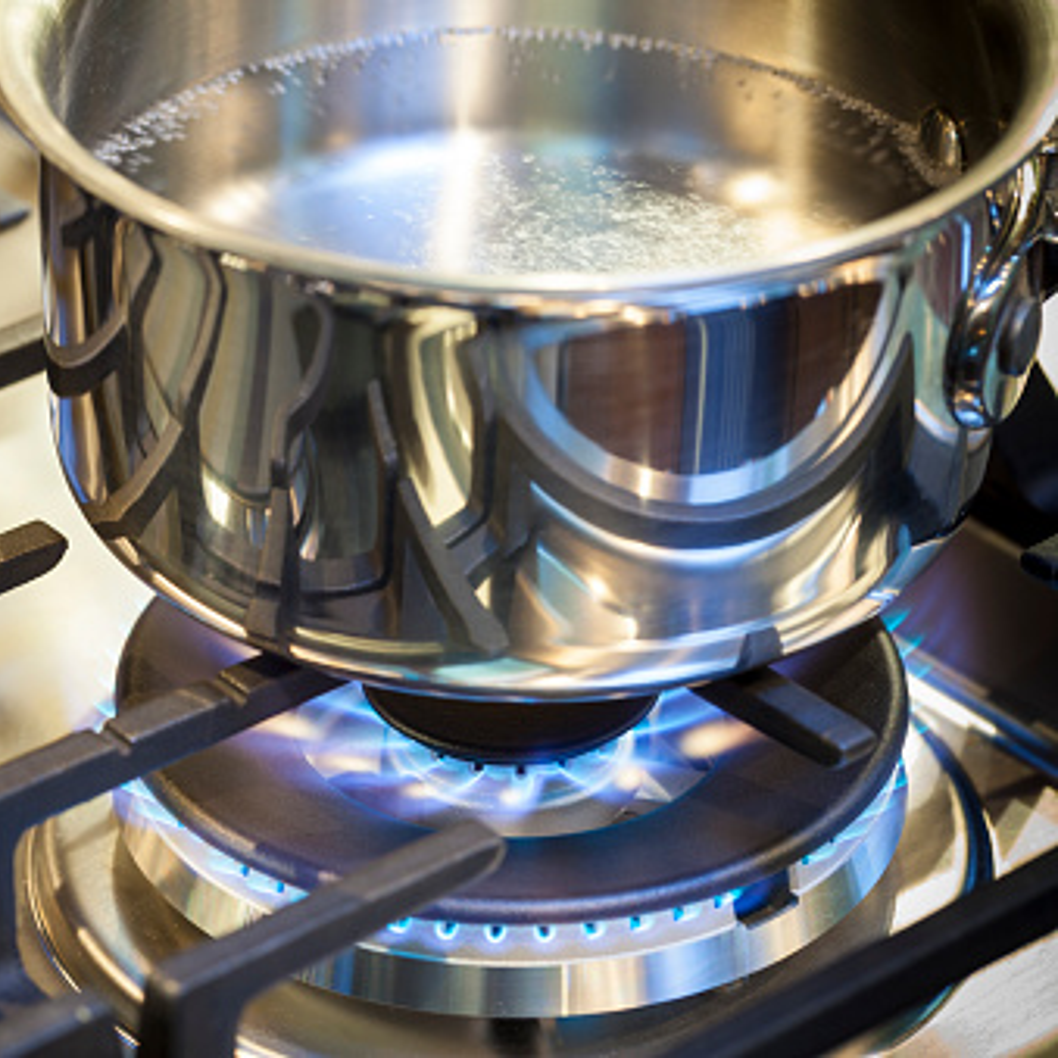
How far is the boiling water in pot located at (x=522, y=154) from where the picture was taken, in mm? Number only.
628
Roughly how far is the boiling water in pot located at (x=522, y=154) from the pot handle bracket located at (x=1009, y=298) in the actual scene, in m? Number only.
0.123
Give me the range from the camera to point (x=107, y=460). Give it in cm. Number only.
55.0
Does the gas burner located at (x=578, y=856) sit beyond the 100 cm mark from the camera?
No
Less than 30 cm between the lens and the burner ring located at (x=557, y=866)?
No
